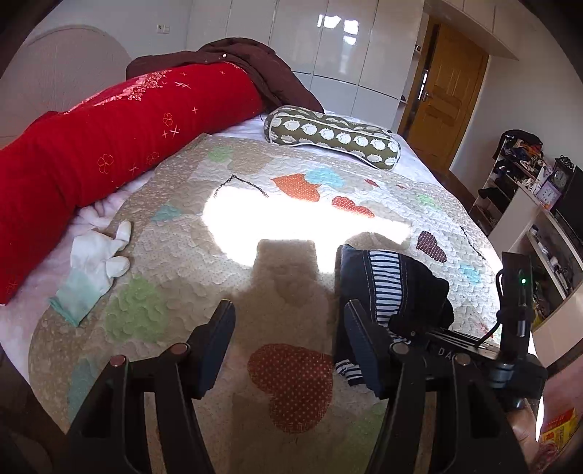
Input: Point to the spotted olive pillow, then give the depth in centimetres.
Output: <331, 137>, 57 centimeters
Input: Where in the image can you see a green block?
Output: I can't spot any green block.
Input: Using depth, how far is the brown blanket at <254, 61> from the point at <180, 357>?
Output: Roughly 88 centimeters
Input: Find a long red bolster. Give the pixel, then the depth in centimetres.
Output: <109, 146>, 27 centimeters
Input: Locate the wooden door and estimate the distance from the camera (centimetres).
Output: <444, 98>, 178 centimeters
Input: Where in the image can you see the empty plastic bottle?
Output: This image doesn't seem to have an empty plastic bottle in it.
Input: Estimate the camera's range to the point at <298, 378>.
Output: Roughly 19 centimeters
